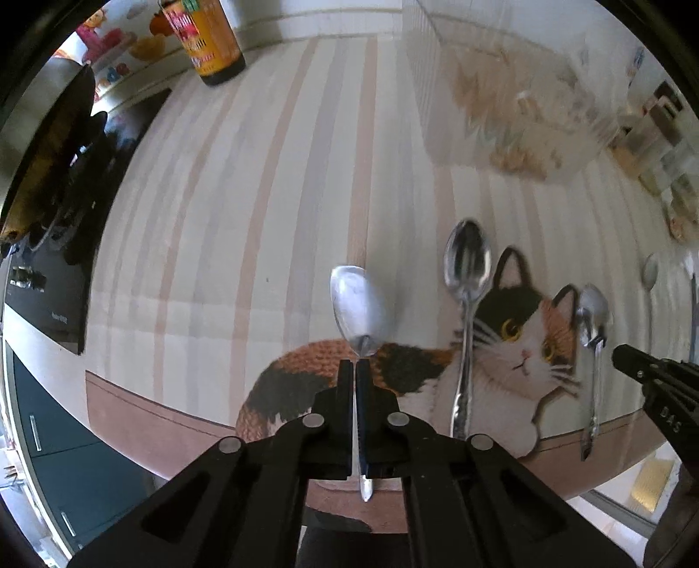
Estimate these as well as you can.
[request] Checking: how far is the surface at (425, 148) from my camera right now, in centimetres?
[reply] 18.9 centimetres.
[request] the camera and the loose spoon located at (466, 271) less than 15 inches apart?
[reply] Yes.
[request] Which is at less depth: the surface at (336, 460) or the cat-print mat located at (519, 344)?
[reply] The surface at (336, 460).
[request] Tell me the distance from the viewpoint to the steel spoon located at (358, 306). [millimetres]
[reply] 157 millimetres.
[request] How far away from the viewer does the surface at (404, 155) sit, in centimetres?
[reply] 18.9 centimetres.
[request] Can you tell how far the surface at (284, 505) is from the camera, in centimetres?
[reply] 4.2 centimetres.
